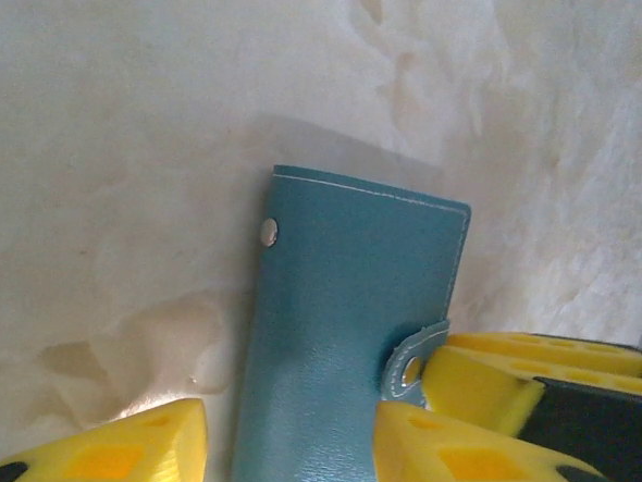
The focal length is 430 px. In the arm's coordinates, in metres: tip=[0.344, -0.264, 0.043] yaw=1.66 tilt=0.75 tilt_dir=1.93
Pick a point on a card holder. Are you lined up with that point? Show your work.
Card holder: pixel (347, 316)
Going straight down, the gripper lands at: (224, 374)
Error right in the picture ≈ 0.030 m
Error up in the picture ≈ 0.013 m
Picture right, in the arm's axes = (cos(yaw), sin(yaw)) = (cos(1.66), sin(1.66)) = (-0.089, 0.996)
Picture up, in the arm's axes = (-sin(yaw), cos(yaw)) = (-0.996, -0.089)
Move = error right * picture right + error up * picture up = 0.030 * (-0.089, 0.996) + 0.013 * (-0.996, -0.089) = (-0.016, 0.029) m
New position = tip + move = (0.344, -0.264) + (-0.016, 0.029) = (0.328, -0.235) m
Length of the move = sqrt((-0.016)^2 + 0.029^2) = 0.033 m
Lined up (within 0.02 m)? 0.033 >= 0.02, so no
